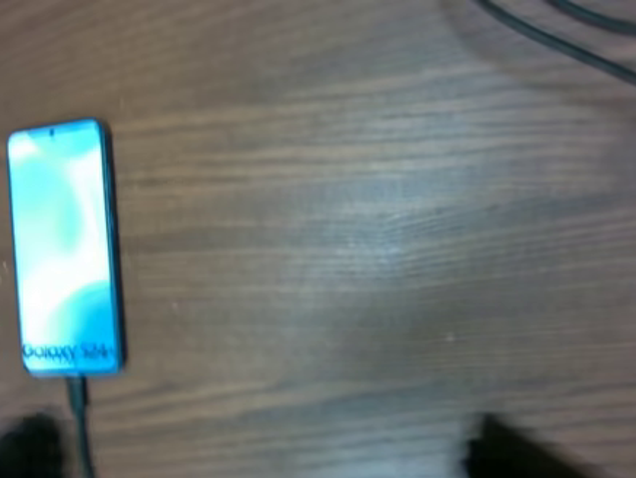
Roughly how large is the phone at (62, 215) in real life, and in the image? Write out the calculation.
Actual span ~ 15.9 cm
Opposite edges: (56, 124), (75, 374)
Apparent span = sqrt((75 - 56)**2 + (374 - 124)**2) = 251 px
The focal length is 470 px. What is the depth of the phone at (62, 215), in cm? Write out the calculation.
Distance from the camera = focal length * actual span / apparent span = 470 * 15.9 / 251 = 29.8 cm
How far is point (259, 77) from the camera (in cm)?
27.2
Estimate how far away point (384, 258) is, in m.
0.26
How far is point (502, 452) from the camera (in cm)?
7.9
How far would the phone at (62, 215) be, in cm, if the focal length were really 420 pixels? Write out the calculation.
Distance from the camera = focal length * actual span / apparent span = 420 * 15.9 / 251 = 26.6 cm
